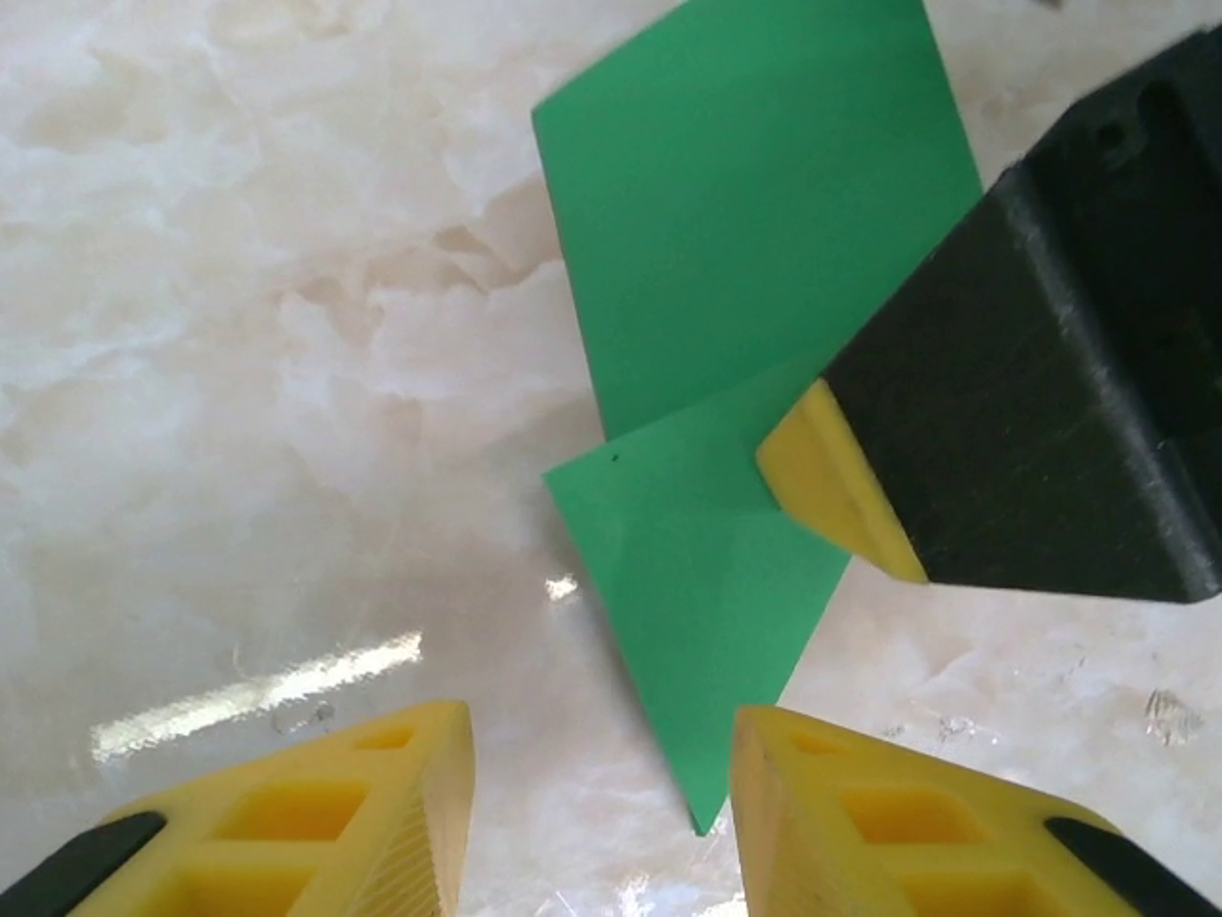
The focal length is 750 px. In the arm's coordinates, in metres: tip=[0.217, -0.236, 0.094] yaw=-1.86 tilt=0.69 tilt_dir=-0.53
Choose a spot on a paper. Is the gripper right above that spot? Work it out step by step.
Paper: pixel (757, 167)
Spot straight below the gripper: (530, 687)
Offset right in the picture ≈ 0.057 m
Offset up in the picture ≈ 0.138 m
Picture right, in the arm's axes = (cos(yaw), sin(yaw)) = (cos(-1.86), sin(-1.86)) = (-0.285, -0.958)
Picture up, in the arm's axes = (-sin(yaw), cos(yaw)) = (0.958, -0.285)
Move = offset right * picture right + offset up * picture up = 0.057 * (-0.285, -0.958) + 0.138 * (0.958, -0.285) = (0.116, -0.094) m
Goal = tip + move = (0.217, -0.236) + (0.116, -0.094) = (0.333, -0.330) m
Length of the move = sqrt(0.116^2 + (-0.094)^2) = 0.149 m
Lined up (within 0.02 m)? 0.149 >= 0.02, so no
